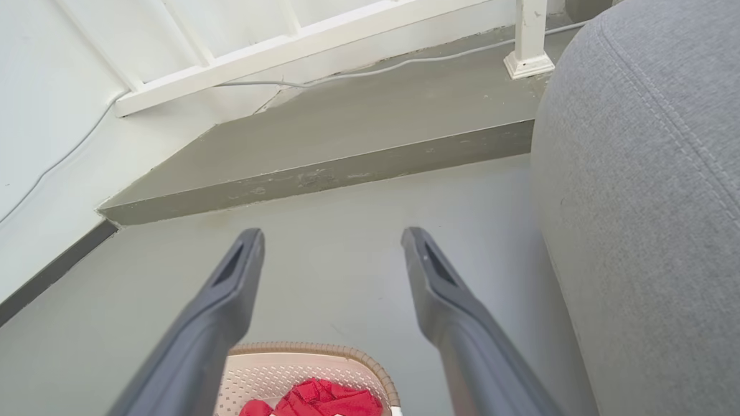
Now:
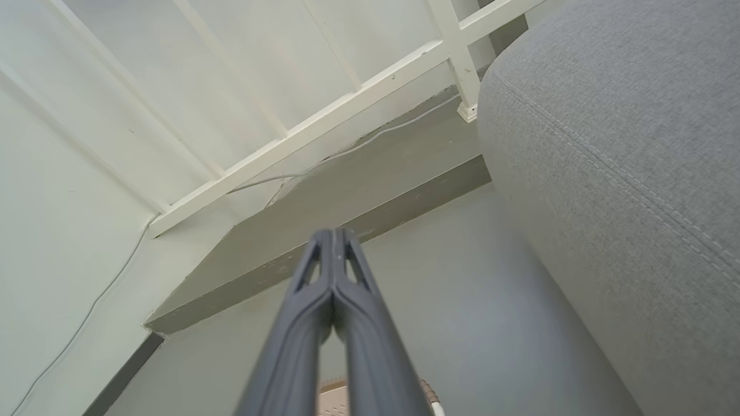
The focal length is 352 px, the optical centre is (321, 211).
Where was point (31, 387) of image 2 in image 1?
out of view
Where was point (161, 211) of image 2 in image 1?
[132, 88]
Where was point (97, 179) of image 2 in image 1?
[59, 30]
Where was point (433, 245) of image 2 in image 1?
[429, 209]
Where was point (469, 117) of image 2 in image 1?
[516, 72]
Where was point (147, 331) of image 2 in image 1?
[100, 216]
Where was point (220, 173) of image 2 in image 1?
[209, 60]
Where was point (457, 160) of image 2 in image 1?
[487, 121]
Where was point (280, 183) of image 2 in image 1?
[278, 89]
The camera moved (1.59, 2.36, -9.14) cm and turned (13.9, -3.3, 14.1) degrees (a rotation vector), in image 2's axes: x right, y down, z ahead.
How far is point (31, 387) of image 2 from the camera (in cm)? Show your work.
Same point in image 1: out of view, so can't triangulate
Depth ≈ 80.6 cm
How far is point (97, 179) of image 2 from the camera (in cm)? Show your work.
Same point in image 1: (59, 30)
Lens distortion: too large to triangulate
Depth ≈ 83.6 cm
